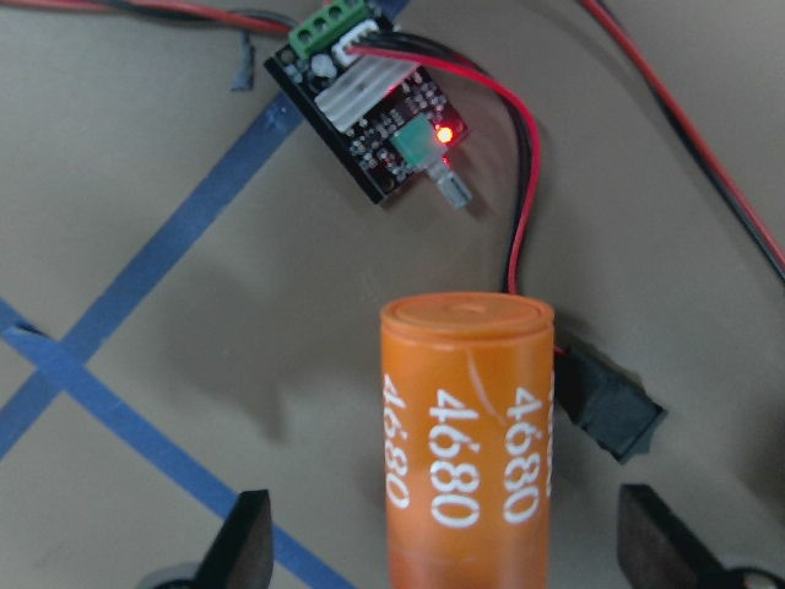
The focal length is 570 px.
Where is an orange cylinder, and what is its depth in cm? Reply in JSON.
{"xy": [467, 356], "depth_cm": 13.5}
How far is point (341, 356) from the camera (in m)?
0.179
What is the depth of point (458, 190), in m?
0.160
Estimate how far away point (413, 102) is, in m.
0.161
